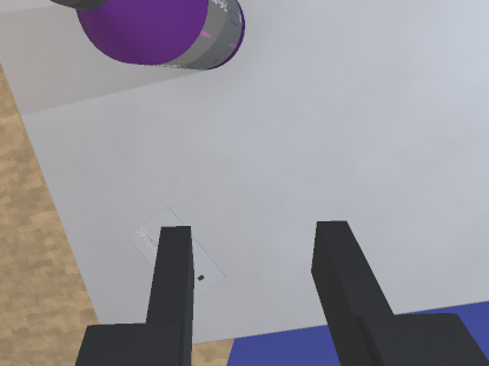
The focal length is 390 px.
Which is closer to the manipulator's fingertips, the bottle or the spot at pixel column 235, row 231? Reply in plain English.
The fingertips lie closer to one of the bottle and the spot at pixel column 235, row 231: the bottle.
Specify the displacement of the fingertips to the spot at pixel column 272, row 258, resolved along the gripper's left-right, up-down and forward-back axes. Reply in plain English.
Seen from the gripper's frame, the fingertips reach the spot at pixel column 272, row 258 by moving 4.5 centimetres to the right, 17.2 centimetres down and 17.9 centimetres forward.
